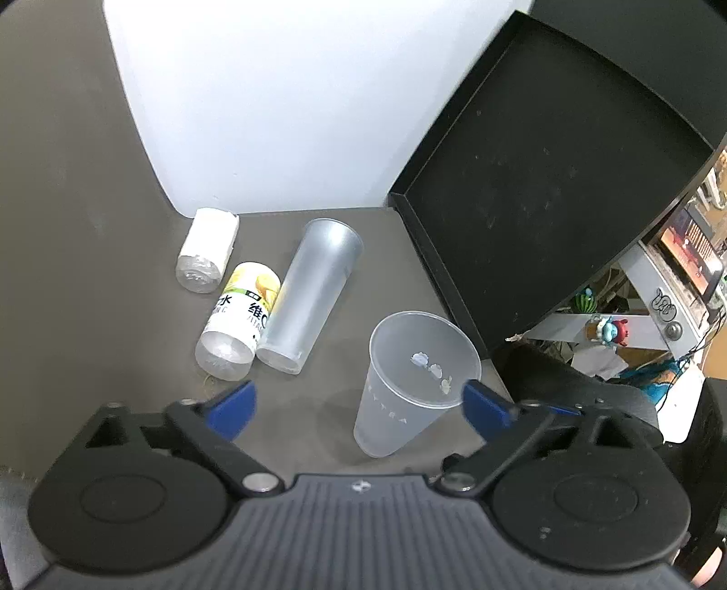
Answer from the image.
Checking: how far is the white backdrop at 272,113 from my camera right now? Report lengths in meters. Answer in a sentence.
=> The white backdrop at 272,113 lies at roughly 0.381 meters from the camera.
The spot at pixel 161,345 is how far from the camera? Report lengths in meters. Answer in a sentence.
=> The depth of the spot at pixel 161,345 is 0.305 meters.
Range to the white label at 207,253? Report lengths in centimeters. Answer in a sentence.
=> The z-distance from the camera to the white label at 207,253 is 35.0 centimeters.
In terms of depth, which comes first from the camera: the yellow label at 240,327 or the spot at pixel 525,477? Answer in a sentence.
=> Between the spot at pixel 525,477 and the yellow label at 240,327, the nearer to the camera turns out to be the spot at pixel 525,477.
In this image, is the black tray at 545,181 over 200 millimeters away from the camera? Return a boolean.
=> True
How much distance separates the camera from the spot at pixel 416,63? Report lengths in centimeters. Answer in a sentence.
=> The distance between the lens and the spot at pixel 416,63 is 37.5 centimeters.
